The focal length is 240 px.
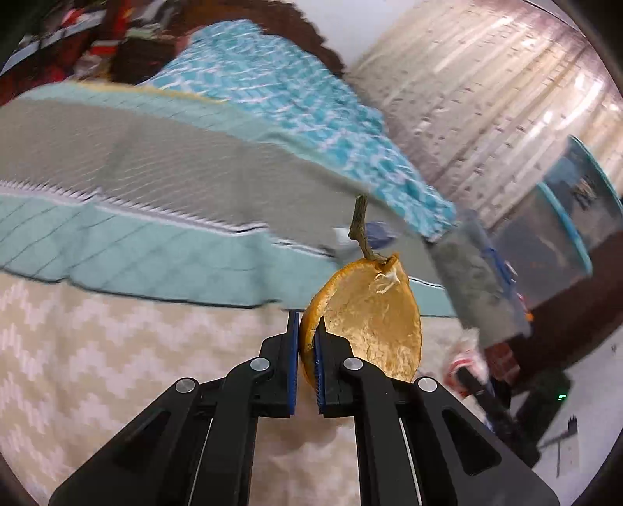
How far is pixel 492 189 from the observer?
1038 millimetres

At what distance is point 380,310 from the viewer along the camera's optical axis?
12.8cm

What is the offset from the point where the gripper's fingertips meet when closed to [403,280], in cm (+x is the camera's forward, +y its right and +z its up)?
(0.5, 6.0, 2.3)

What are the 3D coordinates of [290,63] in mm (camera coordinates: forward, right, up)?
(1367, -114, 1509)

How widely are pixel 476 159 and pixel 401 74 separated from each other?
101.4cm

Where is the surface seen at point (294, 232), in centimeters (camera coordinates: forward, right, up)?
(30.9, -1.4, 3.6)

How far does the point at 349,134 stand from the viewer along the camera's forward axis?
911 millimetres

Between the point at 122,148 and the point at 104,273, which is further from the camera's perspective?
the point at 122,148

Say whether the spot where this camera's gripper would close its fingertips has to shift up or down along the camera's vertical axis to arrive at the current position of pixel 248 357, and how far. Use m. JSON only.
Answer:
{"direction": "down", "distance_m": 0.044}

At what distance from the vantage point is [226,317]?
0.18 metres

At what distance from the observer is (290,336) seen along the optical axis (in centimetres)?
9.3

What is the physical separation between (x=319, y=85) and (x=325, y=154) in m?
1.50

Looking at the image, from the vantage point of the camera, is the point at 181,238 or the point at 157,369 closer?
the point at 157,369

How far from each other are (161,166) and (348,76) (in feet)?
8.06

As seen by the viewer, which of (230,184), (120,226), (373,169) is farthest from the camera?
(373,169)

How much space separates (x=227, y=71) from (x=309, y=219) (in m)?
0.80

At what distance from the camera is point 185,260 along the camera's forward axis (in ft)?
0.62

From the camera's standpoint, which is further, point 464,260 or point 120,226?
point 464,260

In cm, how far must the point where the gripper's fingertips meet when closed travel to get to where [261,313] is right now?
8.7

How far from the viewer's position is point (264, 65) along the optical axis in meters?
1.05

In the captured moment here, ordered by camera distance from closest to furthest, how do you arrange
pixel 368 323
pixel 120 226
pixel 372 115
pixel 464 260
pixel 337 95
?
pixel 368 323
pixel 120 226
pixel 464 260
pixel 372 115
pixel 337 95

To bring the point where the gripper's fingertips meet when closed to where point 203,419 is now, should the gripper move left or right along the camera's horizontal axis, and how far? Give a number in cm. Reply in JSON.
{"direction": "left", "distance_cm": 3.0}

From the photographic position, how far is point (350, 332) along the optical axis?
0.12 metres

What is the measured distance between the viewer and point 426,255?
61.3 centimetres

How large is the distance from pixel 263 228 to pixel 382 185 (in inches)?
23.02

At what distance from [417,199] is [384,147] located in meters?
0.45

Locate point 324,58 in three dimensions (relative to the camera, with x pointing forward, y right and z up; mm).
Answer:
(1636, 179, 1892)
